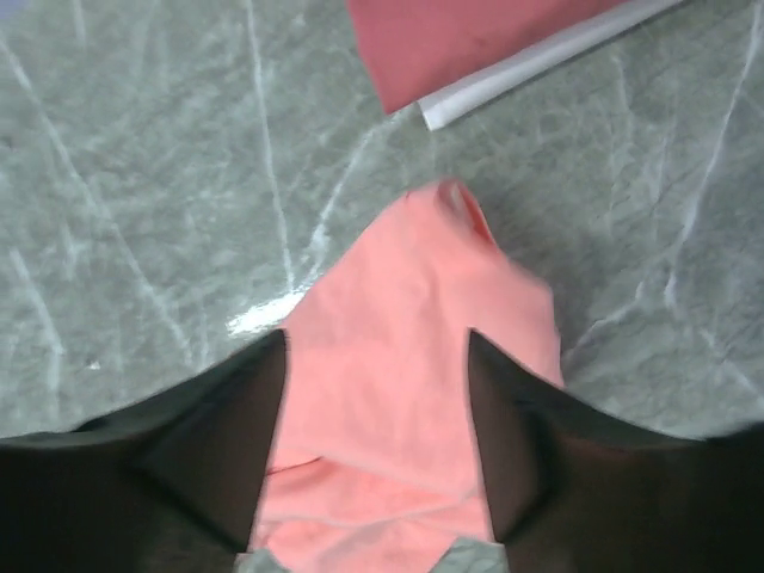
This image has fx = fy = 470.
(1) For alignment with the gripper, which side of the frame should the white strip at pixel [444, 106] be shifted toward?
Solution: Left
(2) What should the robot do to move the cloth at pixel [375, 480] to where the white strip at pixel [444, 106] is? Give the distances along the camera's left/right, up/down and forward/back. Report lengths in mm. A rough figure will do.
Solution: Right by 40 millimetres / up by 221 millimetres / back by 14 millimetres
